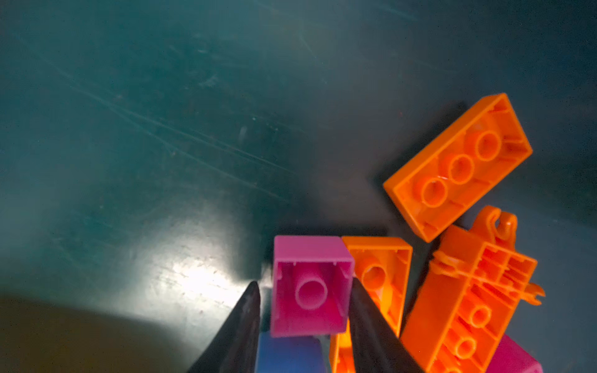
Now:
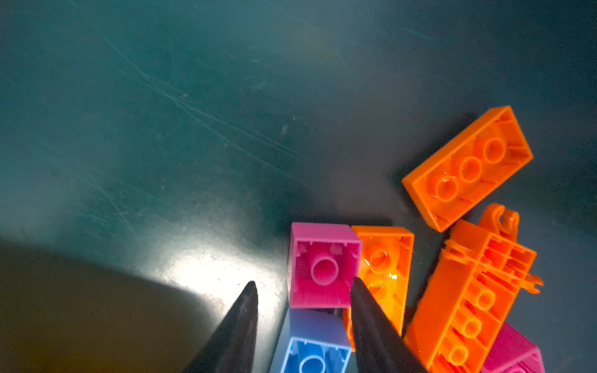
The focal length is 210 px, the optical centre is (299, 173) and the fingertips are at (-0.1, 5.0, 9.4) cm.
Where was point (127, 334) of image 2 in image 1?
out of view
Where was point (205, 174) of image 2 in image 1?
[151, 188]
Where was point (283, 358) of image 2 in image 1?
out of view
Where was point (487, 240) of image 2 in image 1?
[481, 251]
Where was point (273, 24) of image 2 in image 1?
[221, 5]
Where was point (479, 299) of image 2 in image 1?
[473, 316]
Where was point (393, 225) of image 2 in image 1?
[386, 235]
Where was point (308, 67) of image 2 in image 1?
[268, 57]
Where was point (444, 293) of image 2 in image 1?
[435, 310]
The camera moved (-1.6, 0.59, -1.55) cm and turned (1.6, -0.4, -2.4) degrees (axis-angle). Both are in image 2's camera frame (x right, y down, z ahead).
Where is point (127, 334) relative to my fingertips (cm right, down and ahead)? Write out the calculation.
In image 1: out of view, so can't triangulate
Depth: about 11.3 cm
Right of the camera: about -9.3 cm
Down from the camera: about 8.2 cm
From the fingertips = (right, down, depth) - fingertips = (-9.3, 8.2, 11.3) - (-0.1, 5.0, 9.4) = (-9.2, 3.2, 1.9) cm
Would closing now pinch that exact spot? no
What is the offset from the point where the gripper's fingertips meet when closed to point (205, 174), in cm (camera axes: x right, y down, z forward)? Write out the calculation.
In image 1: (151, 188)
Lens distortion: small
With the camera's turn undone = (151, 188) rotated by (-1.6, 0.4, 2.4) degrees = (152, 188)
Parallax in x = 152 - 205 = -53 px
Pixels from centre = 152 - 299 = -147 px
Depth = (focal length * move right - pixels from centre * move ahead) / parallax = (210 * (-1.6) - (-147) * (-1.55)) / (-53) = (-336 - 227.85) / (-53) = -563.85 / (-53) = 10.6 cm
Right of the camera = (x - centre x) * depth / focal length = (205 - 299) * 10.6 / 210 = -4.7 cm
Down from the camera = (y - centre y) * depth / focal length = (174 - 173) * 10.6 / 210 = 0.1 cm
From the fingertips = (right, down, depth) - fingertips = (-4.7, 0.1, 10.6) - (-0.1, 5.0, 9.4) = (-4.6, -4.9, 1.2) cm
Would closing now pinch that exact spot? no
